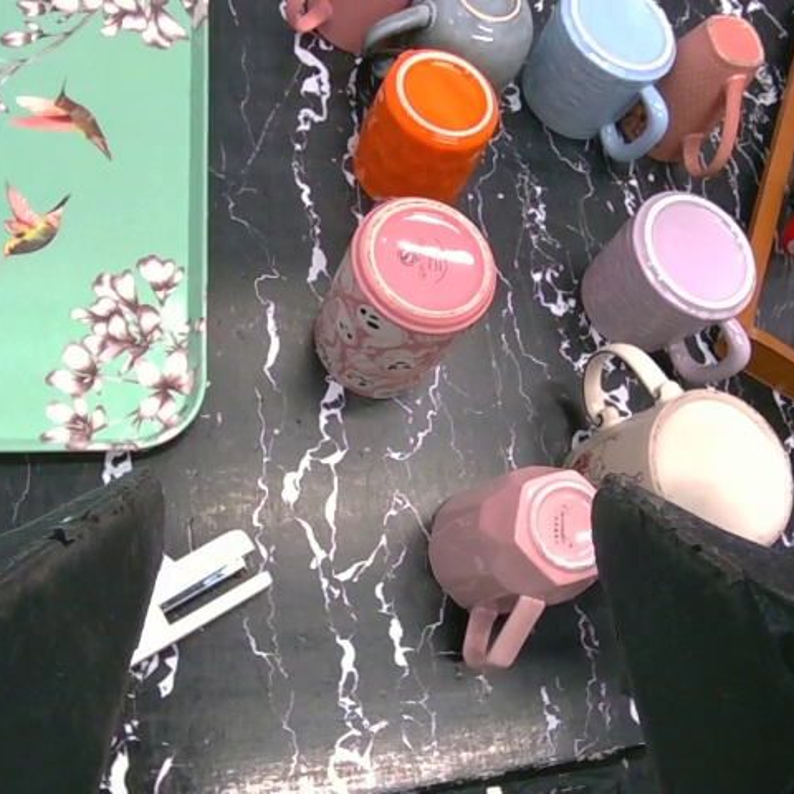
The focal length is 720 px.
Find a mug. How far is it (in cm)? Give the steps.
Location: (700, 450)
Endpoints: (586, 404), (792, 481)
Span in the image = √((792 − 586)² + (481 − 404)²) = 220 px
Real span ≈ 14.0 cm
Depth = focal length × real span ÷ span in the image = 720 × 14.0 ÷ 220 = 45.8 cm
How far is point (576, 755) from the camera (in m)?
0.46
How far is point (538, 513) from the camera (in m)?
0.38
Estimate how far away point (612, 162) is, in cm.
62.1
